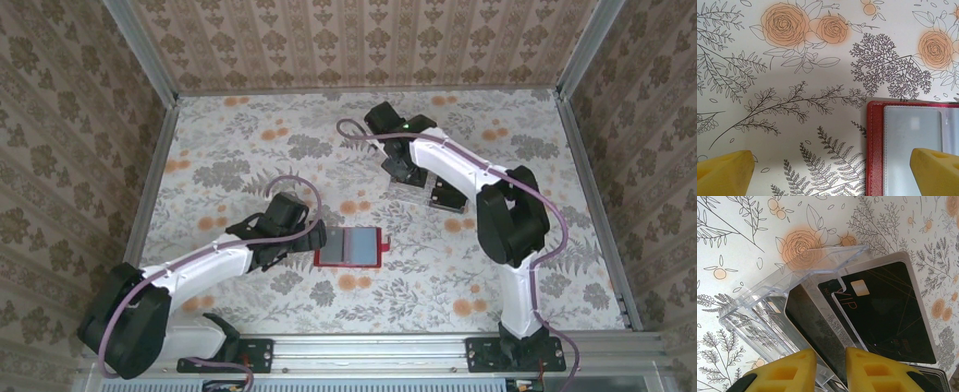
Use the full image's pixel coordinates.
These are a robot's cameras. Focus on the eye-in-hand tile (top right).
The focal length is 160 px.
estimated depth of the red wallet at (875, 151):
13 cm.
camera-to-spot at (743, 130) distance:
12 cm.
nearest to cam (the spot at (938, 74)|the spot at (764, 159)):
The spot at (764, 159).
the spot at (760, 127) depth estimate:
13 cm.
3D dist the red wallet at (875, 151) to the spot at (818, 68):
9 cm.
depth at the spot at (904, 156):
14 cm.
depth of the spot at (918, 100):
15 cm.
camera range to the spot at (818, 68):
14 cm.
